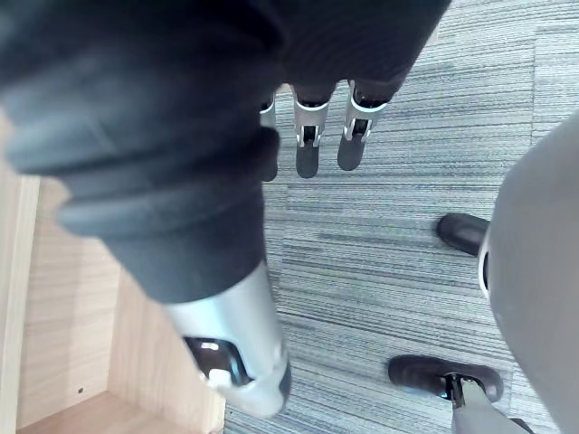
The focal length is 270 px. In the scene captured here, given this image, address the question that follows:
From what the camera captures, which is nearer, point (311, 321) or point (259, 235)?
point (259, 235)

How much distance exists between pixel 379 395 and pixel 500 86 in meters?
0.639

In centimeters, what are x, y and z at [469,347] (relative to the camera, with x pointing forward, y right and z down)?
(50.0, 34.7, 22.2)

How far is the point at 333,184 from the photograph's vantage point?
0.620m

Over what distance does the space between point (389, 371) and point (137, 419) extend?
0.590 meters

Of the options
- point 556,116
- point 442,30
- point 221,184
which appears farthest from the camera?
point 442,30

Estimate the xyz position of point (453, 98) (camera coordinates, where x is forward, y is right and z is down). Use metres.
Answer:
(0.532, 0.336, -0.250)

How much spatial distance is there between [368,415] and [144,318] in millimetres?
587

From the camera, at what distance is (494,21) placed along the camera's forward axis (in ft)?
1.672

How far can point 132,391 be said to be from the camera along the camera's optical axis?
28.80 inches

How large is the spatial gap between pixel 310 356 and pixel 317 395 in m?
0.083

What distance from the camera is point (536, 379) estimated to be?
0.139 m

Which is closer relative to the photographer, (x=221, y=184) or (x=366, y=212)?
(x=221, y=184)

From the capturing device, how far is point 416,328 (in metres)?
0.537

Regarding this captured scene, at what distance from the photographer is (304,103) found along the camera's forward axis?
0.143 metres

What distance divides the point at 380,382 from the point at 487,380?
7.29 inches

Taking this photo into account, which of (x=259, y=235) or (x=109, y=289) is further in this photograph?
(x=109, y=289)

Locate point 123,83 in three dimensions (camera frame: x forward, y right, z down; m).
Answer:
(0.037, -0.021, -0.019)

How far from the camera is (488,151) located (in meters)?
0.505

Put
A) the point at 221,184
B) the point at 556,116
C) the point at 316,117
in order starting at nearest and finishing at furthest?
the point at 221,184 < the point at 316,117 < the point at 556,116

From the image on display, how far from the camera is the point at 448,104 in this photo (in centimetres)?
53.5

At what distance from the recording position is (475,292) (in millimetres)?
503

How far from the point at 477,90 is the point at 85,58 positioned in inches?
26.23
